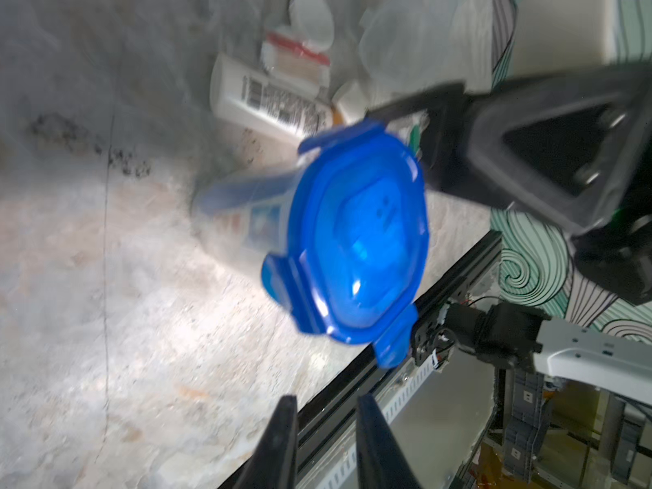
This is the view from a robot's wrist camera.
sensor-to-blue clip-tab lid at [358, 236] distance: 0.111 m
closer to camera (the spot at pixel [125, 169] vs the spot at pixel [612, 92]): The spot at pixel [612, 92]
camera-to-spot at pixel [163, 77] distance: 0.182 m
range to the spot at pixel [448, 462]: 0.615 m
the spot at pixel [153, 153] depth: 0.183 m
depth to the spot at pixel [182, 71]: 0.189 m
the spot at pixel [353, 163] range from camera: 0.105 m
